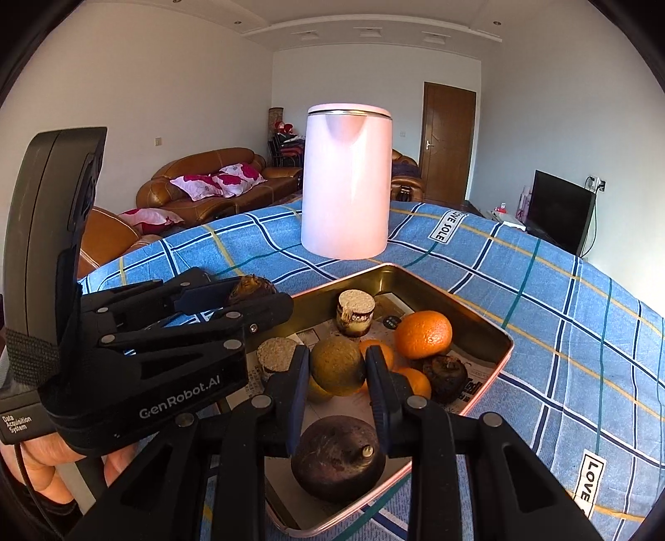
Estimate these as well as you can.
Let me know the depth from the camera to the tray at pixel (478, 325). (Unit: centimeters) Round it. About 19cm.
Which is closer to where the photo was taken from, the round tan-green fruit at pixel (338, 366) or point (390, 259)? The round tan-green fruit at pixel (338, 366).
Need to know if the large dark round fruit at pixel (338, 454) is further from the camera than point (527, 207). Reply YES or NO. NO.
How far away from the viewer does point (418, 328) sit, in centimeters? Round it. About 18cm.
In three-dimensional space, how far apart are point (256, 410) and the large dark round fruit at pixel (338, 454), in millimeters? About 53mm.
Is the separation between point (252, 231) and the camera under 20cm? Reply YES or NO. NO.
